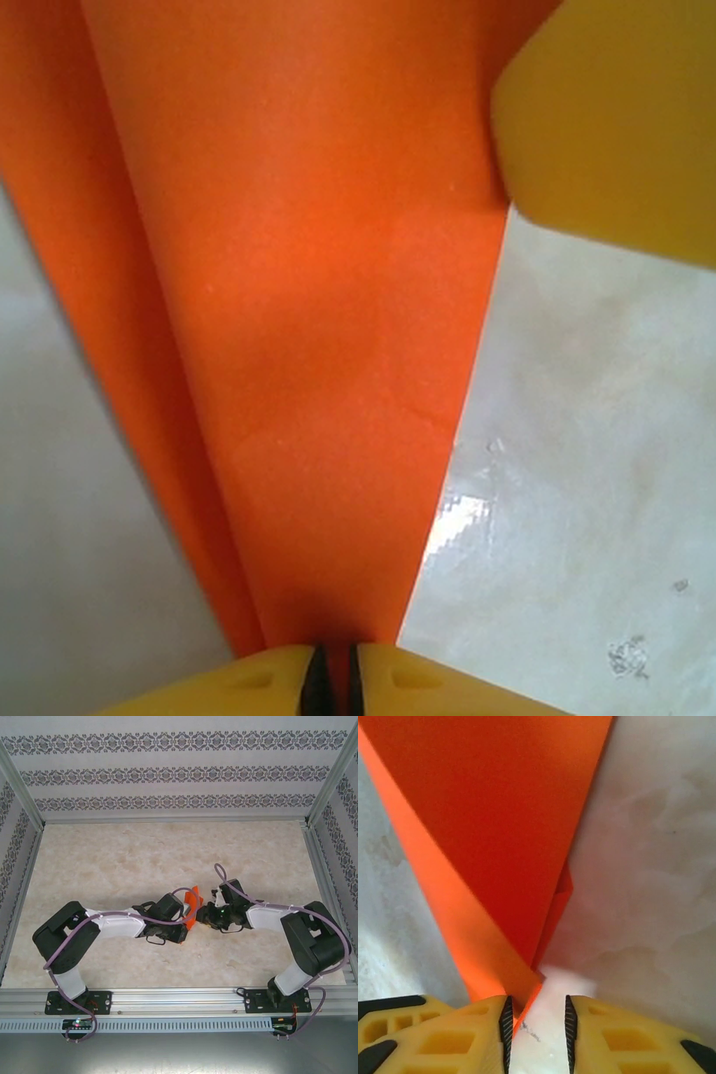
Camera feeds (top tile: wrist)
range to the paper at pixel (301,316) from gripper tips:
49 mm
